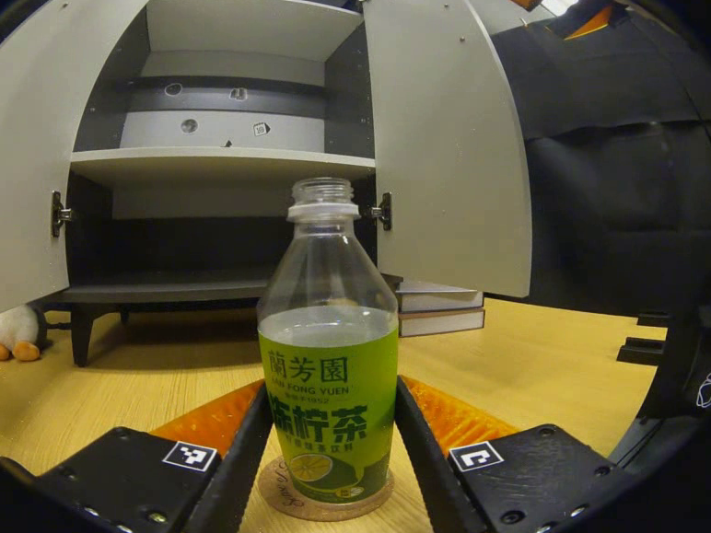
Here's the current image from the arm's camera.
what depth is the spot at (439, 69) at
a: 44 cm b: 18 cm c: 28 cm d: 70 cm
c
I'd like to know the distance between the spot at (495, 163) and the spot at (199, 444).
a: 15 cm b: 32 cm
b
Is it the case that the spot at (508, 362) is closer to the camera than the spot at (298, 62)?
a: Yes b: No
a
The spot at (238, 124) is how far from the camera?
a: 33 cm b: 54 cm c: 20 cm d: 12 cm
b
